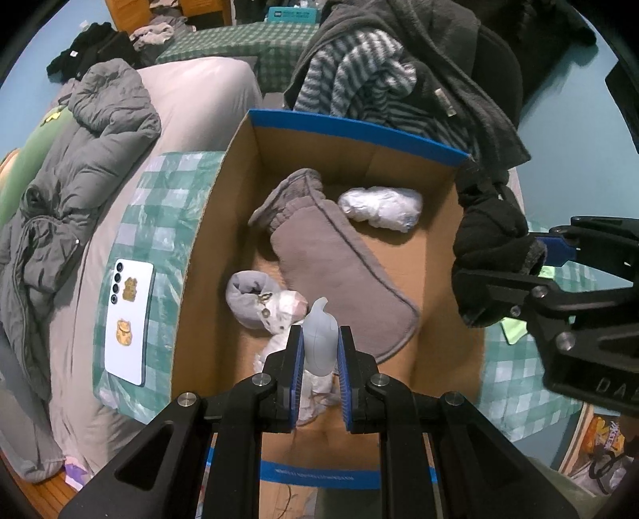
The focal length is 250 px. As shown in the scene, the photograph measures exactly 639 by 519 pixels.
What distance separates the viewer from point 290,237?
0.717 feet

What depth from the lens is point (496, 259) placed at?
0.09 meters

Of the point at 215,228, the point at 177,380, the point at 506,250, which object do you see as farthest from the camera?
the point at 215,228

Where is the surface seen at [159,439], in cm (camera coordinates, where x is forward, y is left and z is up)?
(4.7, 4.7, -5.0)

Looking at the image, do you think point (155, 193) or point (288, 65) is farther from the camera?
point (288, 65)

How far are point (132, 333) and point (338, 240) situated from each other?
27.3 centimetres

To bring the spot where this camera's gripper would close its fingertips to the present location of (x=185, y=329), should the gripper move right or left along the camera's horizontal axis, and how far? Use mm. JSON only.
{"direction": "left", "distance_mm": 96}

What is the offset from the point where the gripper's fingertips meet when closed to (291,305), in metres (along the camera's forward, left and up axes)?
(0.074, 0.022, 0.004)

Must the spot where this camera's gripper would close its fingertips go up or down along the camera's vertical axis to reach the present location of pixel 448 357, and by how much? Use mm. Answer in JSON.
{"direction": "down", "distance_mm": 48}

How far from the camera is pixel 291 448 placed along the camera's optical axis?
0.581 feet

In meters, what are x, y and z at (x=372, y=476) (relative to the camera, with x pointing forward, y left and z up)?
(0.137, -0.043, -0.162)

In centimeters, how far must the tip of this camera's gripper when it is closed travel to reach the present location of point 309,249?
10.1

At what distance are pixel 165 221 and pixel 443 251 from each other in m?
0.34

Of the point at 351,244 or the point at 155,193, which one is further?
the point at 155,193

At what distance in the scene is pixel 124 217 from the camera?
0.872 ft

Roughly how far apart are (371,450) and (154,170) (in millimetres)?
456

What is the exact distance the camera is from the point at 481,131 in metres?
0.34

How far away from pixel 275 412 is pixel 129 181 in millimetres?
795

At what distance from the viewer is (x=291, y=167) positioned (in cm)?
27.0

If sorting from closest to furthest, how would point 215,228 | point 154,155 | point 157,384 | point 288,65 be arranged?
1. point 215,228
2. point 157,384
3. point 154,155
4. point 288,65

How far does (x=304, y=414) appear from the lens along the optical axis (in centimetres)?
20.8

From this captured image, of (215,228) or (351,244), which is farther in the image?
(351,244)

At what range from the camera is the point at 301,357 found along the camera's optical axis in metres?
0.10

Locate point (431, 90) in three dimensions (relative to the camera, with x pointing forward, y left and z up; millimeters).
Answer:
(309, -198, 313)

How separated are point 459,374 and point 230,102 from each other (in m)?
1.02

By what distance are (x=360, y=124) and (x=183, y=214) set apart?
9.28 inches

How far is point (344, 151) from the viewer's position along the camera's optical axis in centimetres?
23.0
